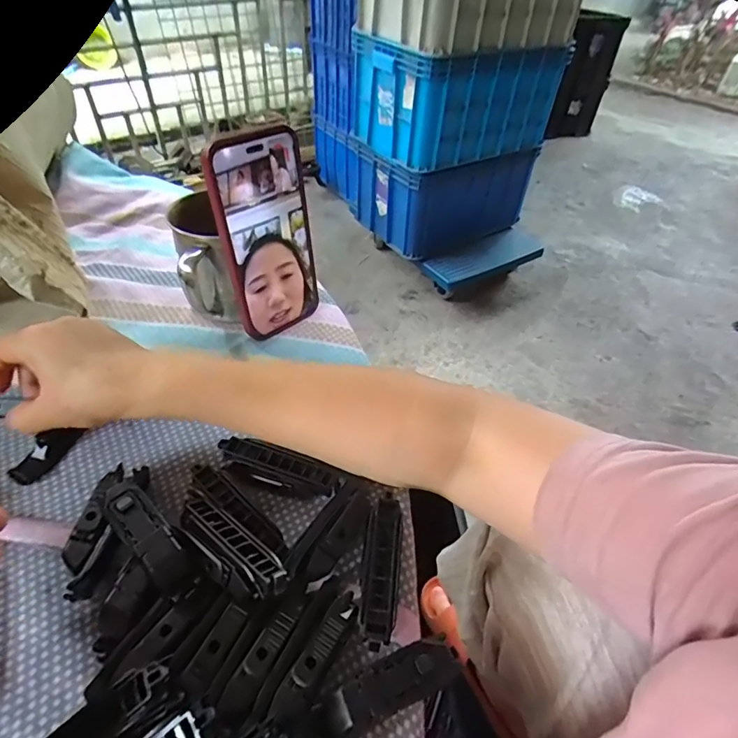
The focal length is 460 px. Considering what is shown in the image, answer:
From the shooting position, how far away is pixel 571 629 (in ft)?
1.058

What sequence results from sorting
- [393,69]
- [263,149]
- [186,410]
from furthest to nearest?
1. [393,69]
2. [263,149]
3. [186,410]

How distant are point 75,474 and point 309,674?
204 millimetres

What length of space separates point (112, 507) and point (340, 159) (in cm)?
239.4

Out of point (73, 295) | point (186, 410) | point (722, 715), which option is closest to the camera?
point (722, 715)

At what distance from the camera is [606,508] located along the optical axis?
226 mm

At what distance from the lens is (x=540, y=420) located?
11.09 inches

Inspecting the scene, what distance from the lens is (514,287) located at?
6.152 ft

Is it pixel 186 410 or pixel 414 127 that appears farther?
pixel 414 127

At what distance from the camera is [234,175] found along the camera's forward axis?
32.4 cm

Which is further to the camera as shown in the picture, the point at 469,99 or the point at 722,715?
the point at 469,99

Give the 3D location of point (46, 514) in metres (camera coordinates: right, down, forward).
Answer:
(-0.200, 0.090, 0.285)

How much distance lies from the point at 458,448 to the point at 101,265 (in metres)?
0.405

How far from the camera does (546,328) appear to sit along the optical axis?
171.0 centimetres

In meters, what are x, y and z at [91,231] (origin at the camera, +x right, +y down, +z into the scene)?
(-0.310, -0.153, 0.514)

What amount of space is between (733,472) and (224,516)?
255 mm

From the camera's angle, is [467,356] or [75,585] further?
[467,356]

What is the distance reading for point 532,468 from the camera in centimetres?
26.5

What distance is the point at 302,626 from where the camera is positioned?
0.775ft

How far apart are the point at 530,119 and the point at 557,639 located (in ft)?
6.062

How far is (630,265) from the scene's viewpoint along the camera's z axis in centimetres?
209.5

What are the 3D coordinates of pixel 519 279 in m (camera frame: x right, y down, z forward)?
(0.634, -0.378, 1.937)

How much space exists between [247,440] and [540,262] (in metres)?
1.936
